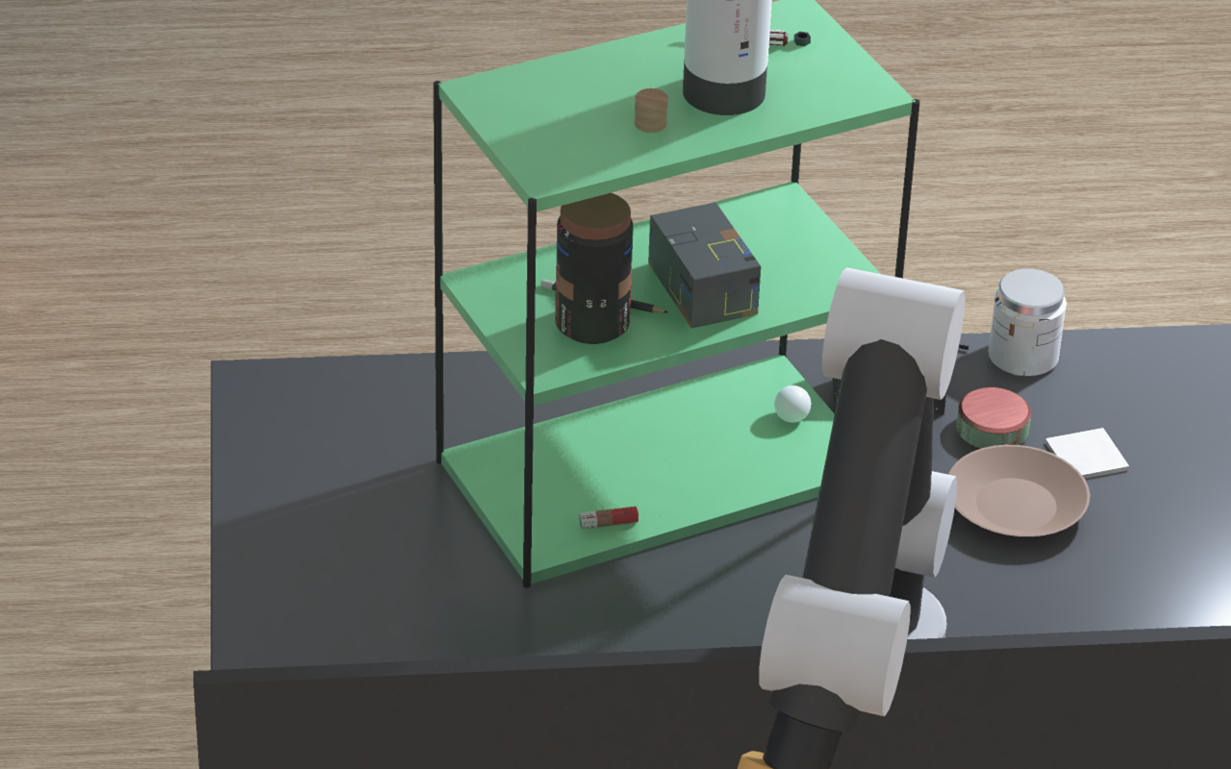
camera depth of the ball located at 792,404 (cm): 394
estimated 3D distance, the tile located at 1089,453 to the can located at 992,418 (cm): 12
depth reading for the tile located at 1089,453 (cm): 395
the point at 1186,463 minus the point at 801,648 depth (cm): 84
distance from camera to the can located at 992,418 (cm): 395
